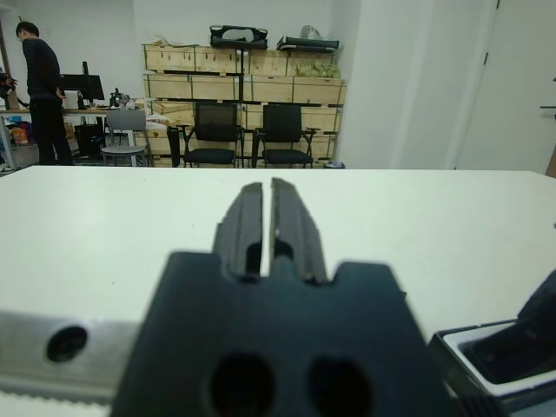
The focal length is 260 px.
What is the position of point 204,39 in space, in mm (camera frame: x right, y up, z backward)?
(-653, 1843, -2755)

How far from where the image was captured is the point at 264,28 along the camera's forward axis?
278.8cm

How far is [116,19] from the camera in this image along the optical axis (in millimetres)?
3525

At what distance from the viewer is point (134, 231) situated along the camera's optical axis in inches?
14.03

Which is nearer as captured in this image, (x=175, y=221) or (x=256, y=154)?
(x=175, y=221)

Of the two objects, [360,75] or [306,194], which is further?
[360,75]

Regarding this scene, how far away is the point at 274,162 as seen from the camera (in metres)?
2.43

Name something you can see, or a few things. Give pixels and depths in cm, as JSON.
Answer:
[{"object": "standing person", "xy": [39, 95], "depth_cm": 233.8}]

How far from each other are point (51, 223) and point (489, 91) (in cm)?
299.8

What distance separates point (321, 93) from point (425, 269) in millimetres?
2766

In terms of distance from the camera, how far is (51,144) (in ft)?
8.69

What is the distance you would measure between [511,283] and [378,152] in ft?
8.93

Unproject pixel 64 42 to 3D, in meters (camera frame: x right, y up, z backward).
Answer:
(-2.836, 2.381, -3.529)

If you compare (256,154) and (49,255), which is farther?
(256,154)

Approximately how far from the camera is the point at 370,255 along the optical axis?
32.0 centimetres

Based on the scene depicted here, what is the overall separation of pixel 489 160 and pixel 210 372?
2.91 meters

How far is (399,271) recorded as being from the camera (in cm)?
29.3

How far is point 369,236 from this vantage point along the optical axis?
36.5 centimetres
